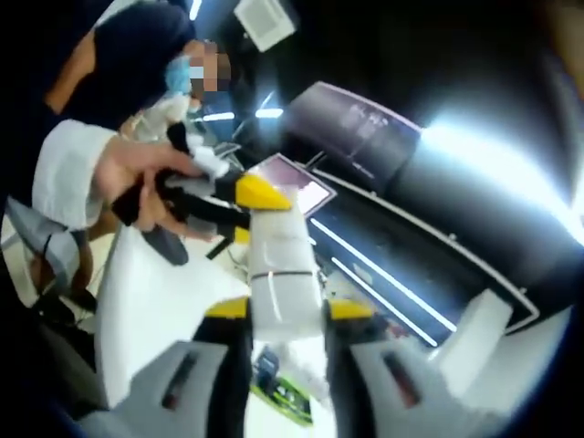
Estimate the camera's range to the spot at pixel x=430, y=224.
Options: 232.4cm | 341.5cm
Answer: 232.4cm
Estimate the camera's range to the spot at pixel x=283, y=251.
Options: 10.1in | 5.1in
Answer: 5.1in
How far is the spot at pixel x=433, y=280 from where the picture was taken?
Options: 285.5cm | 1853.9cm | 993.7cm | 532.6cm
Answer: 285.5cm
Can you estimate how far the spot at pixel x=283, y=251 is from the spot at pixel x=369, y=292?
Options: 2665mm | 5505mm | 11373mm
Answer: 5505mm
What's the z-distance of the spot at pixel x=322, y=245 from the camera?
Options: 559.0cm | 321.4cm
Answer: 559.0cm
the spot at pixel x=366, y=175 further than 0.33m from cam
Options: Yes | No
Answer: Yes
